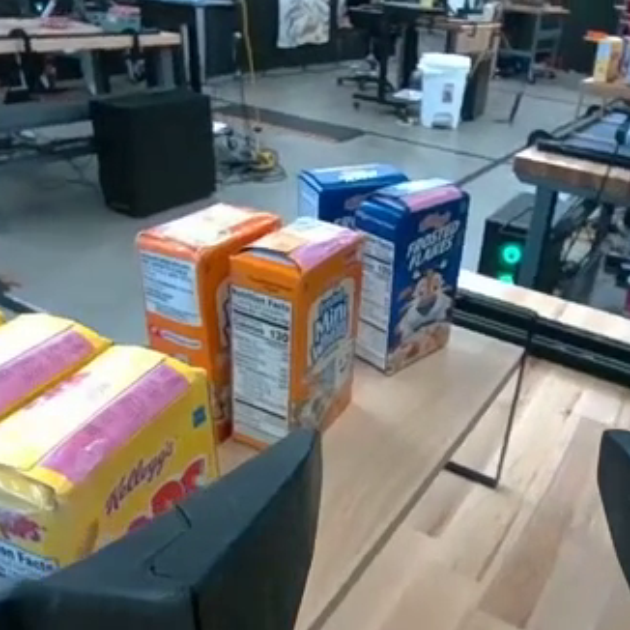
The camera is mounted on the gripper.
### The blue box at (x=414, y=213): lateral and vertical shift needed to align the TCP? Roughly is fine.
1cm to the left, then 0cm up

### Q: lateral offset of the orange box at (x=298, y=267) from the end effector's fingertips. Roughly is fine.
7cm to the left

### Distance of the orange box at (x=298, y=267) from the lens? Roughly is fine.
30cm

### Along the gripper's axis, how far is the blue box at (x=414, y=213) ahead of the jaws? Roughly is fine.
31cm

